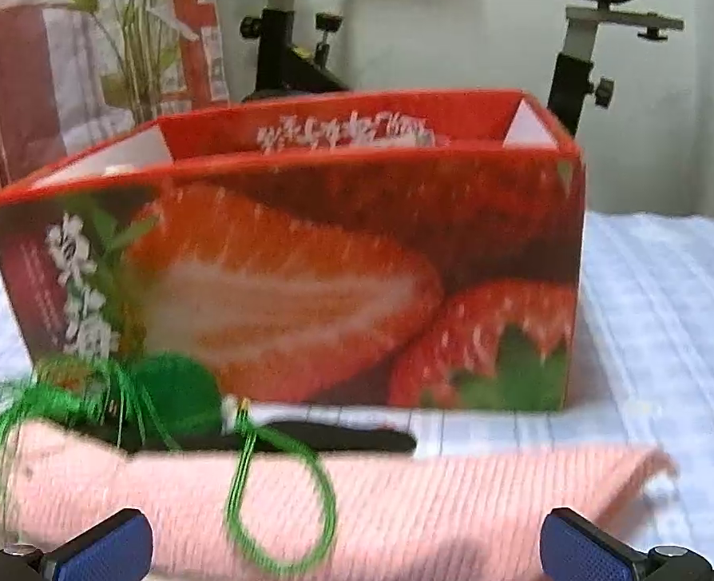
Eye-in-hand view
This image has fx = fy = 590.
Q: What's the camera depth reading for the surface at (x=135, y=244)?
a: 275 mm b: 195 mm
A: a
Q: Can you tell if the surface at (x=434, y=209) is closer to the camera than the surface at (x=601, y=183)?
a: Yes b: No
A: a
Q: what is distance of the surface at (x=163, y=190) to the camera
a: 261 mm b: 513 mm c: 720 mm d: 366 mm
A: a
